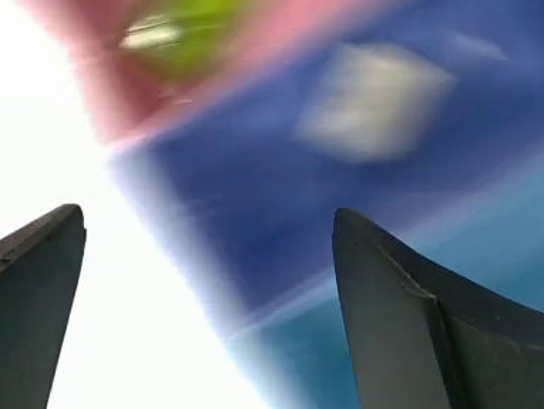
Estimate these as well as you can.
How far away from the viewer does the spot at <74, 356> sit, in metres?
0.277
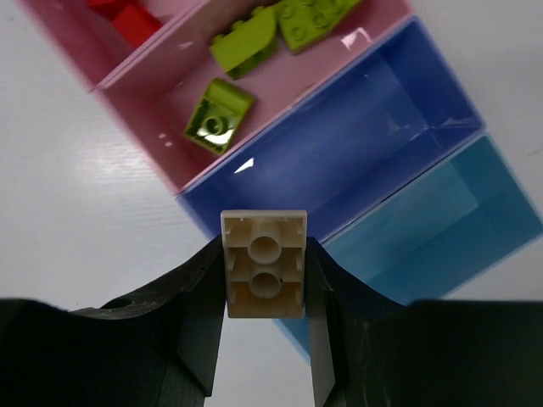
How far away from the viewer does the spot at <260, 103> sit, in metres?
0.251
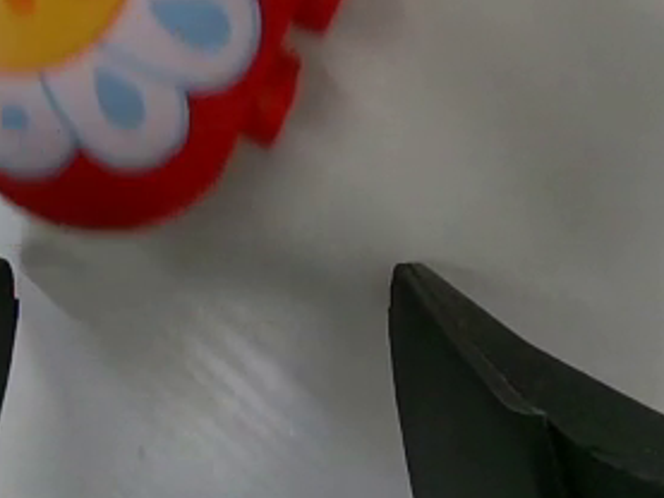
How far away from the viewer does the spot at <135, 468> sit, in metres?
0.168
